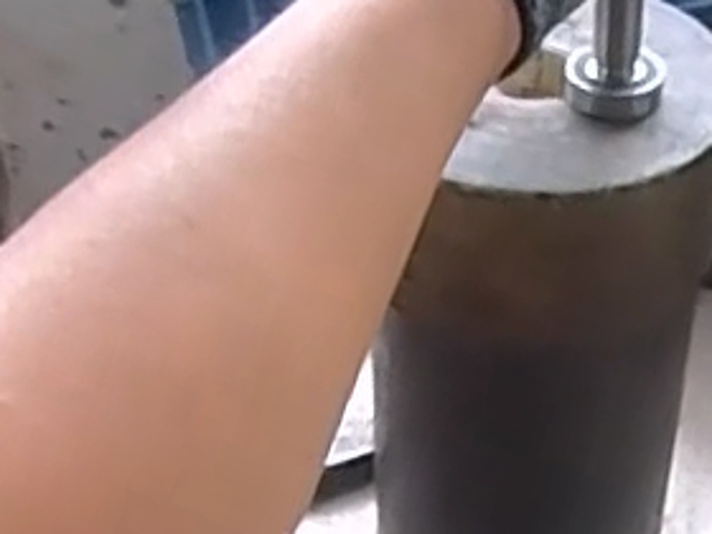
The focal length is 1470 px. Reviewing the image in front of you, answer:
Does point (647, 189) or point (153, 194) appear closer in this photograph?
point (153, 194)

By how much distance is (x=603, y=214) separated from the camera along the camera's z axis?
19.07 inches

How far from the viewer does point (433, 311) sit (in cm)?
53.6

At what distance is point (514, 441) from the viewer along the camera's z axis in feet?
2.01

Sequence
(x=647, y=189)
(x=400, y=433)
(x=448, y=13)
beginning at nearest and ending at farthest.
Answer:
(x=448, y=13), (x=647, y=189), (x=400, y=433)

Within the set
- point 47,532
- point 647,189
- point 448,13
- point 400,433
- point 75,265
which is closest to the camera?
point 47,532

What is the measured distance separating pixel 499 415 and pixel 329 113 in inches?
11.31

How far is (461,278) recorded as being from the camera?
1.688 ft

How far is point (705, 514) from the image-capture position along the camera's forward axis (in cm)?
69.1

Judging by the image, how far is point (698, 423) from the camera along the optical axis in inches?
29.32

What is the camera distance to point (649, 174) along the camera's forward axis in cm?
48.4

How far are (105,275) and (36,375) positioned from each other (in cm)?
3.0

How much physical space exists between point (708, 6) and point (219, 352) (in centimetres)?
56.4

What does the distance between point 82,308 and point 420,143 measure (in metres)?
0.11

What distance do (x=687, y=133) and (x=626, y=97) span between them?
0.082 ft

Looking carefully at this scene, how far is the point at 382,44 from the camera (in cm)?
35.3

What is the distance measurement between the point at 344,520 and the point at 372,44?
38.5cm

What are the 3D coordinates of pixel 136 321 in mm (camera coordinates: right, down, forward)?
(-42, 10, 282)

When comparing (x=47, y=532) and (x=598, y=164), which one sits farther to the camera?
(x=598, y=164)

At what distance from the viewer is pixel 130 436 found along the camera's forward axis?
0.875 feet

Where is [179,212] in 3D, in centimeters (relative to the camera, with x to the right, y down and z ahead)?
(-3.6, -1.1, 30.8)

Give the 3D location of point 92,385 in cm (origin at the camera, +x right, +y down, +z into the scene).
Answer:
(-4.7, 2.1, 26.9)

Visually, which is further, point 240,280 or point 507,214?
point 507,214
